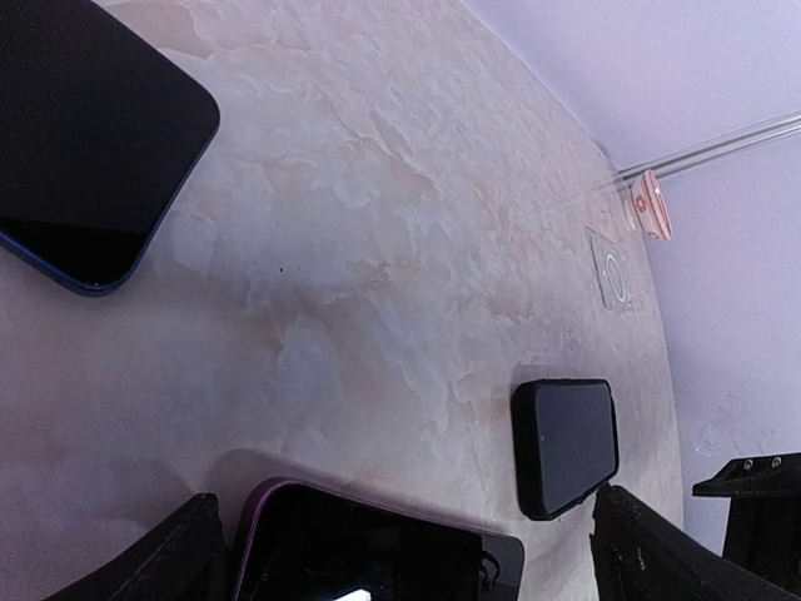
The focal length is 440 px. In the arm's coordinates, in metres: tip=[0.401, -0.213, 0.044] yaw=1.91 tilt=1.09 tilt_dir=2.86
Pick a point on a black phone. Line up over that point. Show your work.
Black phone: pixel (107, 128)
Going straight down, the gripper lands at: (326, 509)
Gap right in the image ≈ -0.078 m
Gap up in the image ≈ 0.088 m
Image right, in the arm's axes = (cos(yaw), sin(yaw)) = (cos(1.91), sin(1.91)) = (-0.333, 0.943)
Image up, in the arm's axes = (-sin(yaw), cos(yaw)) = (-0.943, -0.333)
Move = gap right · image right + gap up · image up = -0.078 · (-0.333, 0.943) + 0.088 · (-0.943, -0.333) = (-0.057, -0.103) m
New position = tip + move = (0.401, -0.213) + (-0.057, -0.103) = (0.344, -0.316) m
Length of the move = √((-0.057)² + (-0.103)²) = 0.118 m
Lined up before the move (within 0.02 m)? 0.118 ≥ 0.02, so no
